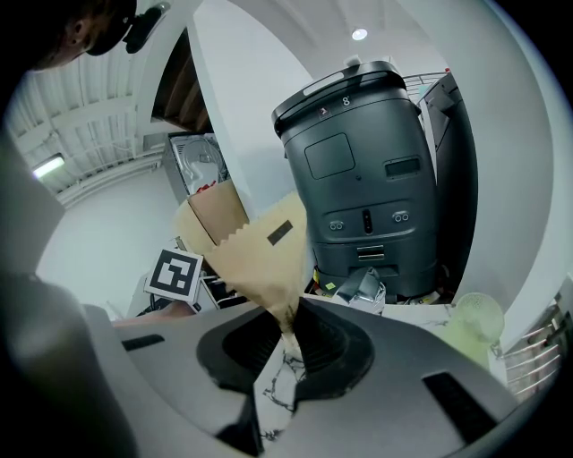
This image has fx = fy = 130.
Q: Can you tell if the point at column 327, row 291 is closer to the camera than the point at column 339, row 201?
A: No
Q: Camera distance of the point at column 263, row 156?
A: ~641 mm
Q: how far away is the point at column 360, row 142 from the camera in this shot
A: ~346 mm
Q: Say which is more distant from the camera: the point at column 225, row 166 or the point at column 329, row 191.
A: The point at column 225, row 166
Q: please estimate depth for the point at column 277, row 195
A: ~700 mm
